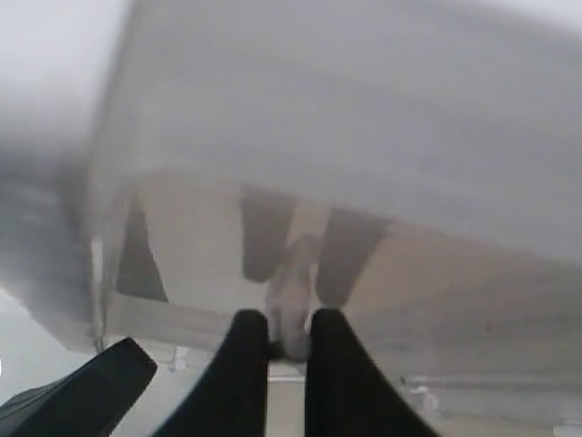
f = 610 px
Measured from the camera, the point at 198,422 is 0.08 m away.
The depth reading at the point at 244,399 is 0.09 m.
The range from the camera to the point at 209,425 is 0.08 m.
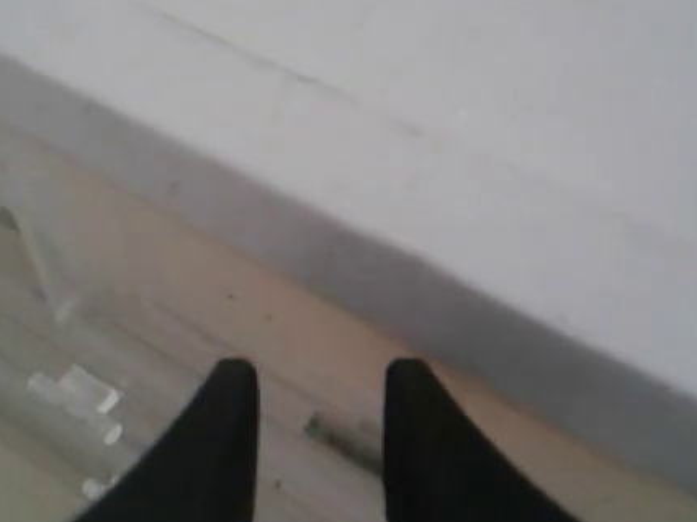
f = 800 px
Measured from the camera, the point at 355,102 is 0.10 m away.
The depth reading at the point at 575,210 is 0.09 m.
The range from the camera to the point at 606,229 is 0.09 m.
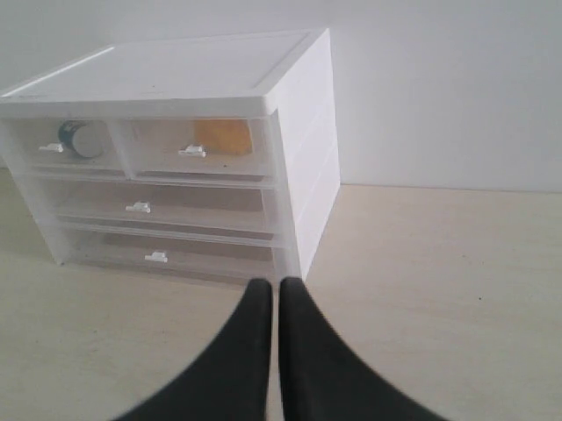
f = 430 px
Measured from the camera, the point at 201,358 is 0.08 m away.
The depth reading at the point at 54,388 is 0.43 m.
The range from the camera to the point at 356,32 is 0.56 m.
